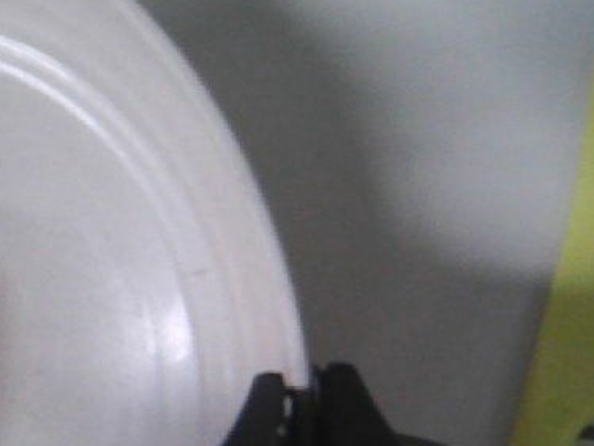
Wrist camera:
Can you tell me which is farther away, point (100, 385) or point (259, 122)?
Point (259, 122).
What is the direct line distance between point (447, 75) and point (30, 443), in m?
0.120 m.
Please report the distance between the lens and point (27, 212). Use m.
0.151 m.
